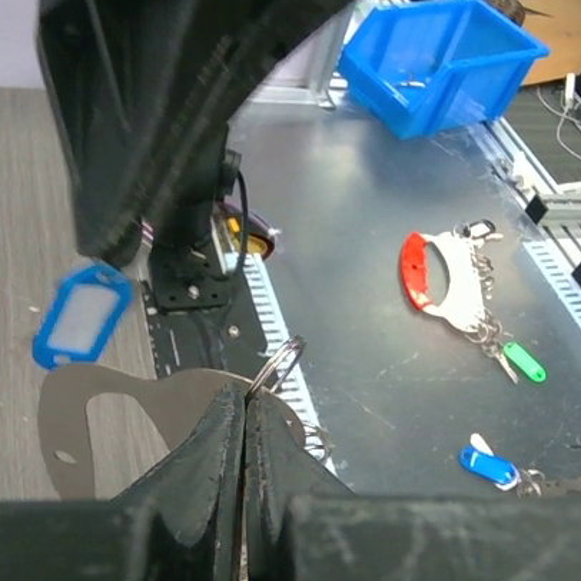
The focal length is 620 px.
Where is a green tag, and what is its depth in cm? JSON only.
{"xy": [527, 365], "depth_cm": 61.3}
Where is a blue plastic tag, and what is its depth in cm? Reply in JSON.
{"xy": [93, 295], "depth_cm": 18.6}
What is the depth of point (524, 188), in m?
0.814
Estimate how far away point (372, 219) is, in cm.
72.1
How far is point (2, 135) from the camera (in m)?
0.689
